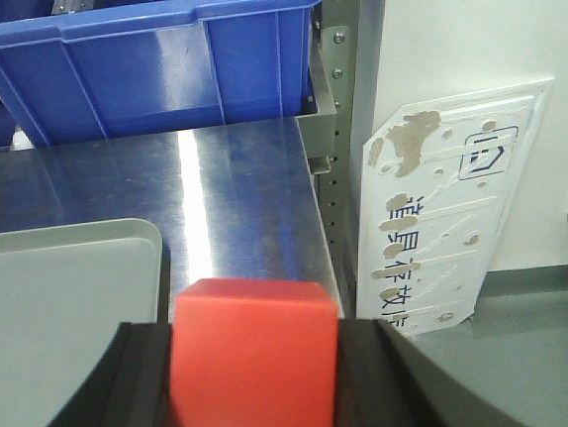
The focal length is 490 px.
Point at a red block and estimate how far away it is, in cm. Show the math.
Pixel: (253, 381)
Edges: (170, 368), (334, 377)
Size in the image = sqrt((334 - 170)^2 + (377 - 368)^2) = 164 px
True size: about 3.2 cm
Depth = focal length * true size / size in the image = 490 * 3.2 / 164 = 9.6 cm
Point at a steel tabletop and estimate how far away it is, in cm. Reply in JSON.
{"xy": [233, 188], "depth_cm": 46.3}
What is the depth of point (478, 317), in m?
1.200
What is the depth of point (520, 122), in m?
0.821
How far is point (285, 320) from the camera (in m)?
0.096
